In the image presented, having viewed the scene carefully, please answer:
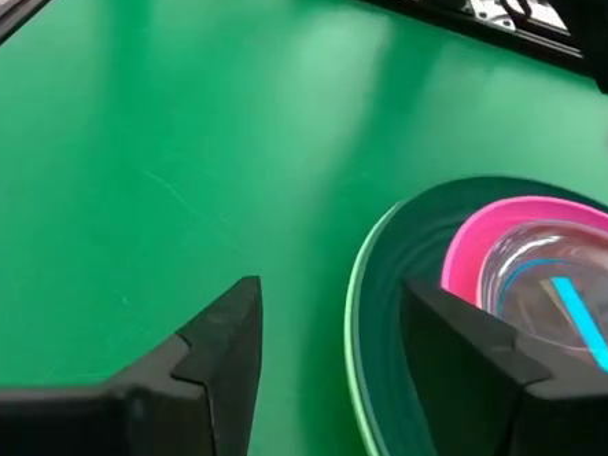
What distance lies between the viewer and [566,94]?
49.7cm

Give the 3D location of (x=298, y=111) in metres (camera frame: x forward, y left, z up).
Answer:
(0.343, 0.005, 0.089)

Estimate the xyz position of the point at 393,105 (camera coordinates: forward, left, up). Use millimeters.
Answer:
(385, -76, 105)

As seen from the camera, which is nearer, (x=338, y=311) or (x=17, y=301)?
(x=17, y=301)

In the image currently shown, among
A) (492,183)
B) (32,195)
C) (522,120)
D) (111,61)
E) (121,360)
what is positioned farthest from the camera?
(522,120)

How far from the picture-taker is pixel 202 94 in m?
0.325

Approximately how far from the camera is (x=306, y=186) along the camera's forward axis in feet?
0.972

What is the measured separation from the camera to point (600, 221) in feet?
0.881

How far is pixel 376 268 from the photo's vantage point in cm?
21.7

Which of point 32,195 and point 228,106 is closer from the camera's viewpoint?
point 32,195

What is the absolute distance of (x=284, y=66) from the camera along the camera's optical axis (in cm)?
37.8

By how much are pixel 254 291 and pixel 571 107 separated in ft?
1.648

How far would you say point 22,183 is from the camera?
0.775 feet

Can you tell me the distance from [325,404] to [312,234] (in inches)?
3.98

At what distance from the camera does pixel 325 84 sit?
1.236ft

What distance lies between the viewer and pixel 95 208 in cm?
24.0

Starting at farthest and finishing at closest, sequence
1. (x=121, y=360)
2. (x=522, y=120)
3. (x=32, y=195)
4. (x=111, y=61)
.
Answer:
(x=522, y=120)
(x=111, y=61)
(x=32, y=195)
(x=121, y=360)

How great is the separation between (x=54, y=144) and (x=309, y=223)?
6.29 inches

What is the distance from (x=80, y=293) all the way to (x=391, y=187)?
21.1 cm

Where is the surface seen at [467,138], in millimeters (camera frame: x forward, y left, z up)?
(387, -139, 77)

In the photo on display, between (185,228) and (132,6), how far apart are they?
0.237 metres

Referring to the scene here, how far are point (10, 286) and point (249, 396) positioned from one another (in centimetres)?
17.1

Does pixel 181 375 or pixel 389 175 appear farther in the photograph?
pixel 389 175
